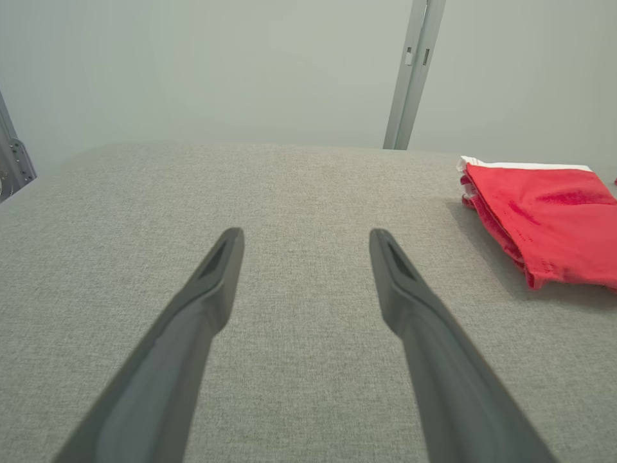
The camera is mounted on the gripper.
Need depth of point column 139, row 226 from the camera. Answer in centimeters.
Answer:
27.5 centimeters
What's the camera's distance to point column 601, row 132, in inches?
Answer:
32.1 inches
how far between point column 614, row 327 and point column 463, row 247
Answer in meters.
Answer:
0.120 meters
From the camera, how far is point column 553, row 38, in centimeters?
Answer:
65.8 centimeters
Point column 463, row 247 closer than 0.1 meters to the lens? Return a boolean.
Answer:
false
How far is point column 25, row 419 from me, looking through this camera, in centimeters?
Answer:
15.5 centimeters
